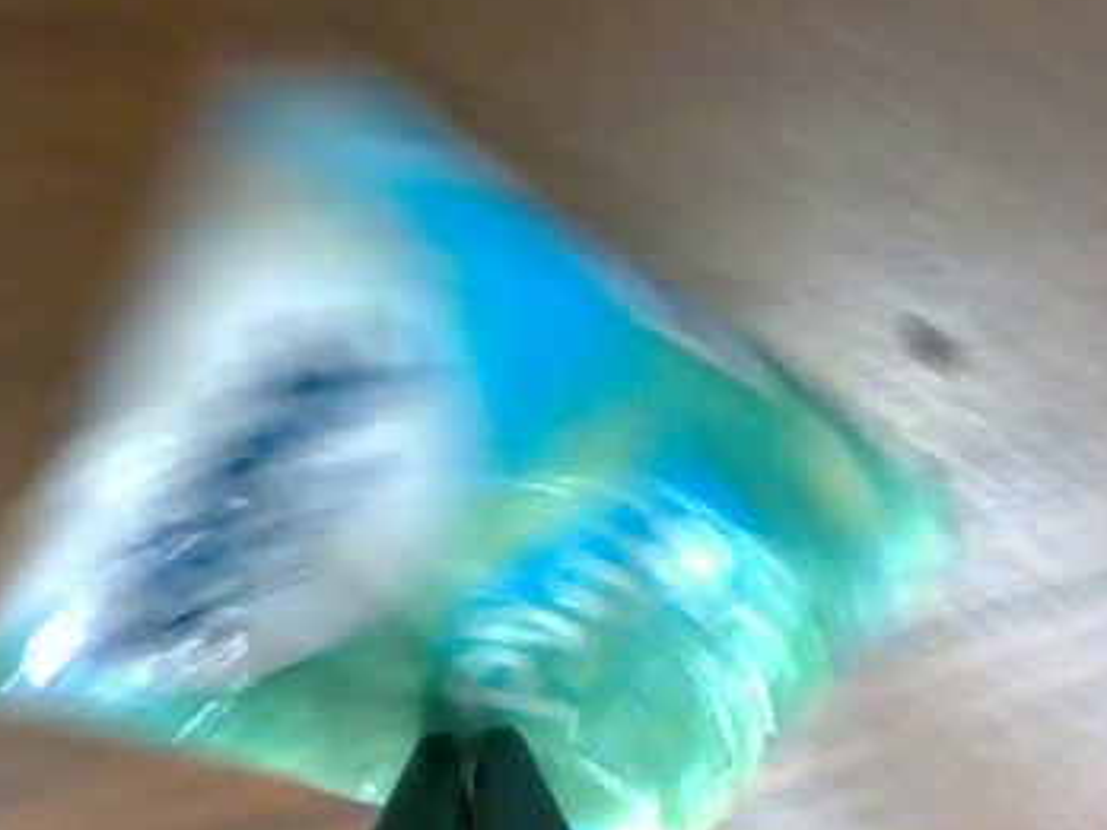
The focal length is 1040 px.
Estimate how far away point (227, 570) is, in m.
0.099
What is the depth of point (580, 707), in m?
0.108
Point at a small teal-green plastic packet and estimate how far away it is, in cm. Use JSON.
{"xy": [453, 497], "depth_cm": 10.0}
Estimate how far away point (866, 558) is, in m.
0.132
